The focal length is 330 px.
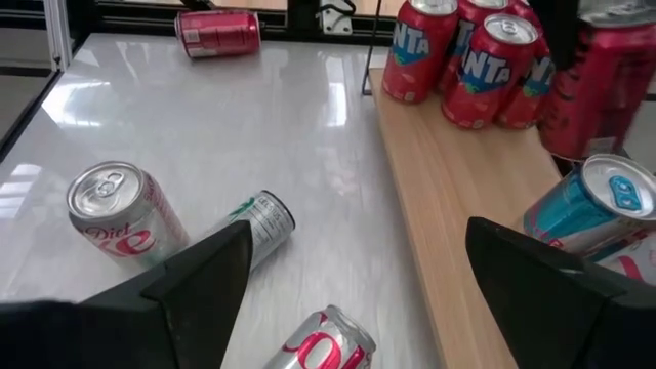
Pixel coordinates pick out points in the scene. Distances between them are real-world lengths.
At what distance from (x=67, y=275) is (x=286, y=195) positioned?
0.781 ft

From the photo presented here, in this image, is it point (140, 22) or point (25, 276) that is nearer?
point (25, 276)

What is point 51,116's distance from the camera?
450 mm

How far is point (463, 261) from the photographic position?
1.041ft

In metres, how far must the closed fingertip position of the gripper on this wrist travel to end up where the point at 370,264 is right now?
0.26

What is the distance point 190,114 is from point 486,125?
39.8 centimetres

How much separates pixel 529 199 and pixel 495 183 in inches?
1.52

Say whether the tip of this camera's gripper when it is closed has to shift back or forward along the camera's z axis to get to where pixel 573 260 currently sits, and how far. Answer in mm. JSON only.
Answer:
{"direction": "back", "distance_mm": 30}

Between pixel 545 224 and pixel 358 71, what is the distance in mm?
394

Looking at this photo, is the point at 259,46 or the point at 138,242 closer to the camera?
the point at 138,242

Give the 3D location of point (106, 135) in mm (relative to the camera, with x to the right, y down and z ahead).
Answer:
(-293, -63, 437)

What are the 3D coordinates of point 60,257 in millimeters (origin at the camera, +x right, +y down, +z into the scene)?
(-275, 77, 339)

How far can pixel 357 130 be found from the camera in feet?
1.56

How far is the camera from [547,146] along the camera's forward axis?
30.7cm

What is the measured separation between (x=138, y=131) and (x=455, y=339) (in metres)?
0.45

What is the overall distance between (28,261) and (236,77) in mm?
351

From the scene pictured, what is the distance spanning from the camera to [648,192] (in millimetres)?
210

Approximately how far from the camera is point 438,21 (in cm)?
35.3

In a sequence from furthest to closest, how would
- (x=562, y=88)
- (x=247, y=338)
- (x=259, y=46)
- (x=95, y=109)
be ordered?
(x=259, y=46), (x=95, y=109), (x=247, y=338), (x=562, y=88)

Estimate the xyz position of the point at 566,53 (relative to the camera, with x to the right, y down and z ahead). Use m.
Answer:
(0.190, -0.102, 0.259)

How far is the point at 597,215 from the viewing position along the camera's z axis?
8.31 inches

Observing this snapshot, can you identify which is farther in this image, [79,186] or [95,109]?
[95,109]

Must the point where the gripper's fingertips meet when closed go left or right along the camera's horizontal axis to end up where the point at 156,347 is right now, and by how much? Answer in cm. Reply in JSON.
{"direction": "left", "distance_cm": 3.9}

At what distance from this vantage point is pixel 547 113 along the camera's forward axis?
0.30 metres

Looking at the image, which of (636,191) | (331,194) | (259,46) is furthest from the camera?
(259,46)

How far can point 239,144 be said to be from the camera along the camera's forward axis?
0.45m

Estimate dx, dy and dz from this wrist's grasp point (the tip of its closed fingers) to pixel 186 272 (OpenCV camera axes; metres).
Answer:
(-0.039, 0.000, -0.041)
